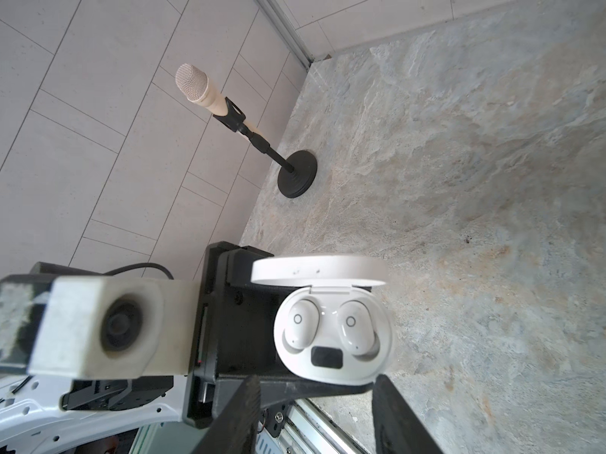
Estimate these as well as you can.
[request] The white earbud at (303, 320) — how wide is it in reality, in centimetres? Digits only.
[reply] 1.4
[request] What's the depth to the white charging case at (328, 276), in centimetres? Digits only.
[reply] 9.8
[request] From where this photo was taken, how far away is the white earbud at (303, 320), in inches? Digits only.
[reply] 4.5
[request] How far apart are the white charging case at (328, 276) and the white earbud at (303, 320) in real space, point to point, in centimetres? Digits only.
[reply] 2.9
